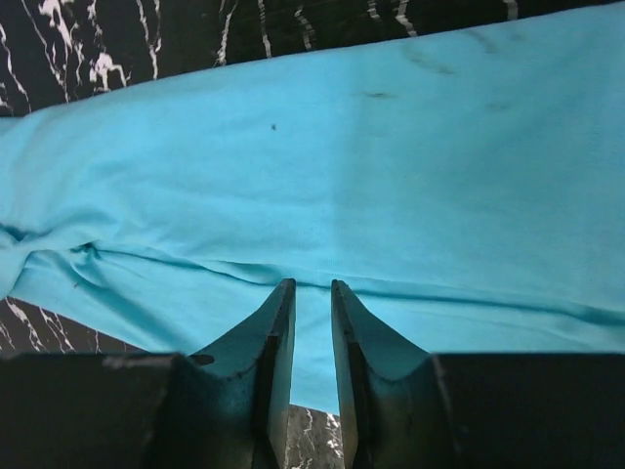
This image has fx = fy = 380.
### What's the z-distance of the spot at pixel (406, 263) from the camera? [cm] A rough figure will do. Answer in a sentence.
Along the camera's viewing axis, the spot at pixel (406, 263) is 20 centimeters out.

### How far off is the spot at pixel (278, 293) from whoever took this picture? [cm] A rough figure will do. Use a full sentence.
The distance between the camera and the spot at pixel (278, 293) comes out to 13 centimeters.

### quick check: the spot at pixel (538, 231) or the spot at pixel (124, 235) closer to cam? Answer in a sentence.
In the comparison between the spot at pixel (538, 231) and the spot at pixel (124, 235), the closer to the camera is the spot at pixel (538, 231).

### What depth does the camera see the spot at pixel (327, 36) at? [cm] A rough figure will do. Tell me briefly.
The depth of the spot at pixel (327, 36) is 18 centimeters.

### dist the spot at pixel (124, 235) to the spot at pixel (327, 36)? [cm] A rough figure will do. Answer in a sentence.
From the spot at pixel (124, 235) to the spot at pixel (327, 36) it is 20 centimeters.

### Depth to the spot at pixel (432, 134), please. [cm] A rough figure will do. Answer in a sentence.
Judging by eye, the spot at pixel (432, 134) is 17 centimeters from the camera.

